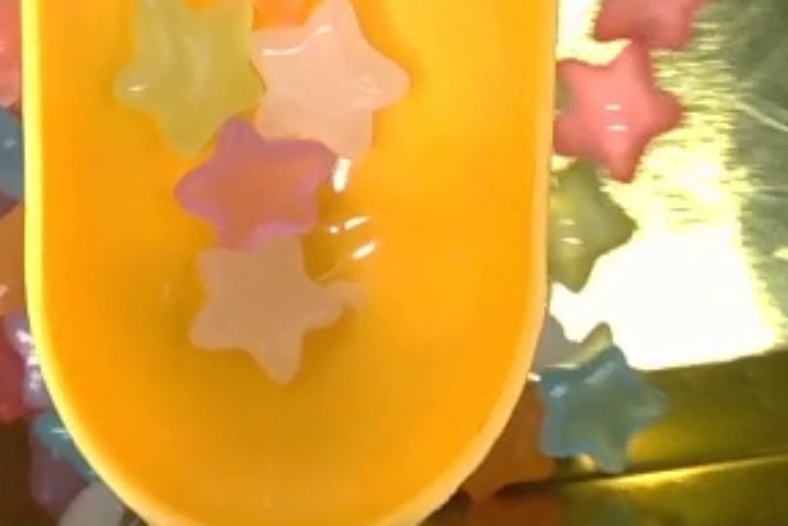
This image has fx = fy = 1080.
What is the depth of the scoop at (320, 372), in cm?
12.0
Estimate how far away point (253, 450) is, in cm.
11.8
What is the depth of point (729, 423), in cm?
25.3
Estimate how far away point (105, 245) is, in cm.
12.1
